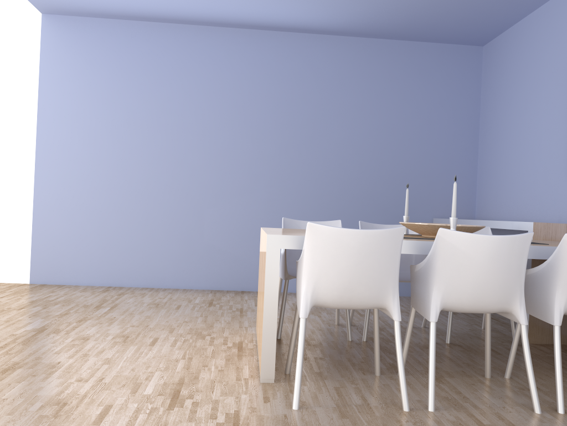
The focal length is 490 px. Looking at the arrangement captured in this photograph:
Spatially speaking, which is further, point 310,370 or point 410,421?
point 310,370

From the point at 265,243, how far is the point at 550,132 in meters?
2.85

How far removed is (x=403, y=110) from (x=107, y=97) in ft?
10.0

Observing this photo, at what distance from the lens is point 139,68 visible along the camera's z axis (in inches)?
196

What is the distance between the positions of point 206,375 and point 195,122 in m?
3.15

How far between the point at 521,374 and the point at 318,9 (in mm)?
3426

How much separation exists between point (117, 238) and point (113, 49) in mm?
1902

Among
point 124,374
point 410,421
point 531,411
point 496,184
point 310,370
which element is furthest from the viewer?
point 496,184

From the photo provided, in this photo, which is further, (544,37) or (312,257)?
(544,37)

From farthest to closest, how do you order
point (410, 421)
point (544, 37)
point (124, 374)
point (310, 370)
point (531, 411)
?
point (544, 37), point (310, 370), point (124, 374), point (531, 411), point (410, 421)

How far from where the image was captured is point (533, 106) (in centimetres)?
427

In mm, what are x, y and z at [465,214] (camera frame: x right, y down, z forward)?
(1943, 21, 5246)

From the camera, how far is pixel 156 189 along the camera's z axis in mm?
4999

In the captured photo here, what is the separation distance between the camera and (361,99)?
16.9 ft

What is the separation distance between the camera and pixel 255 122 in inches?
200

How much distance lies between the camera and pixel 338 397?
7.33 ft

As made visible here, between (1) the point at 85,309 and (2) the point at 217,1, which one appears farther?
(2) the point at 217,1

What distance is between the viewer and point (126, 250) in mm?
4976

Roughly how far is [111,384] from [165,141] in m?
3.15

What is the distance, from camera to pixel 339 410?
2.09m

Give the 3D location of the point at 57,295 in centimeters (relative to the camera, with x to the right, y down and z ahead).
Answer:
(-200, 73, 434)

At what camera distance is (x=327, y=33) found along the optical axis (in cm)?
509

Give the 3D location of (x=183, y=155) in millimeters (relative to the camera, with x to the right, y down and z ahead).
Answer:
(-1021, -591, 5015)
